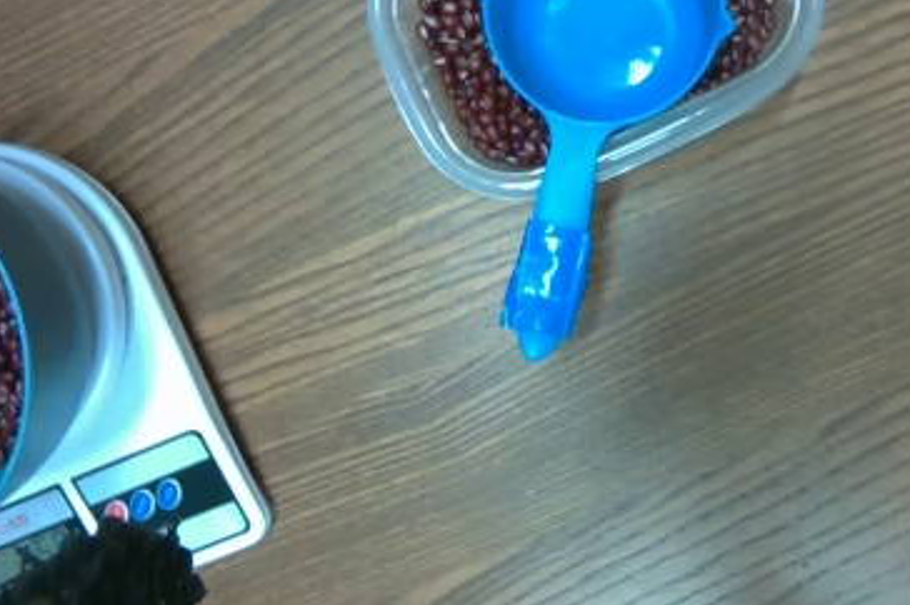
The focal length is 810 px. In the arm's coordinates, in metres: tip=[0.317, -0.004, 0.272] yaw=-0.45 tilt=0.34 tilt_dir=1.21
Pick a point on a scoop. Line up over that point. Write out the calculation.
Scoop: at (601, 18)
Spot straight below the gripper: (600, 297)
Gap right in the image: about 0.000 m
Gap up in the image: about 0.117 m
Image right, in the arm's axes = (cos(yaw), sin(yaw)) = (cos(-0.45), sin(-0.45)) = (0.900, -0.435)
Image up, in the arm's axes = (-sin(yaw), cos(yaw)) = (0.435, 0.900)
Move = gap right * image right + gap up * image up = 0.000 * (0.900, -0.435) + 0.117 * (0.435, 0.900) = (0.051, 0.105) m
Target = tip + move = (0.317, -0.004) + (0.051, 0.105) = (0.368, 0.101) m
Distance to move = sqrt(0.051^2 + 0.105^2) = 0.117 m
Lined up before moving (within 0.02 m)? 0.117 >= 0.02, so no
